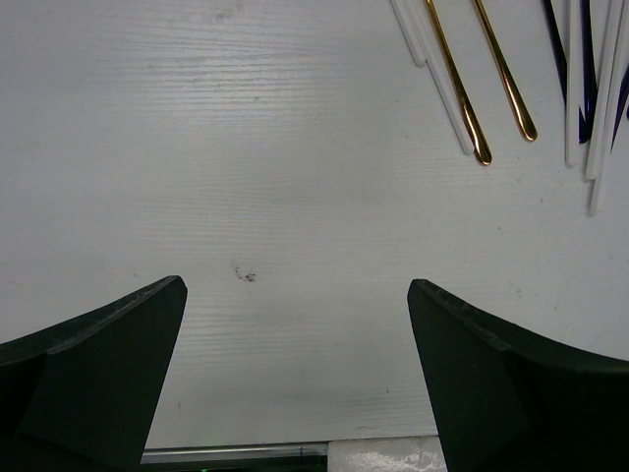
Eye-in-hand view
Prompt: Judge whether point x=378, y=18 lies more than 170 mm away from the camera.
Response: yes

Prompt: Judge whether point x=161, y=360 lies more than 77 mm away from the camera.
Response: yes

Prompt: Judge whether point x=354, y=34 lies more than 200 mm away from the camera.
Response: yes

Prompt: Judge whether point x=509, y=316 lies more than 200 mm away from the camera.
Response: yes

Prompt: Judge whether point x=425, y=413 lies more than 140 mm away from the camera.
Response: yes

